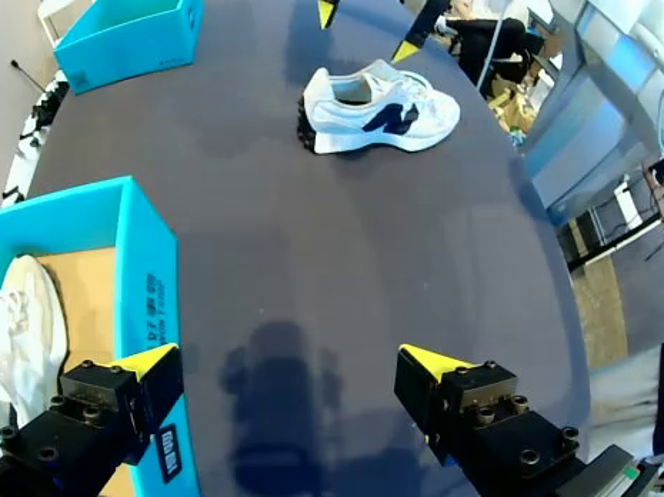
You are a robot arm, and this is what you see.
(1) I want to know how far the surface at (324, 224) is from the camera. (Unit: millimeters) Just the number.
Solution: 399
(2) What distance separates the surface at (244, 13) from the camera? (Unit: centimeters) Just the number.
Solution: 60.9
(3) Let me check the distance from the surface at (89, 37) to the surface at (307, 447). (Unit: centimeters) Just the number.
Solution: 77.4
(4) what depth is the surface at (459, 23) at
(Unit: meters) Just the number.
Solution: 1.275
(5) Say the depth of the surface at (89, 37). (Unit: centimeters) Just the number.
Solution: 33.0
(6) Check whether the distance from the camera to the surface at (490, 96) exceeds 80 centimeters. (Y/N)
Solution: Y
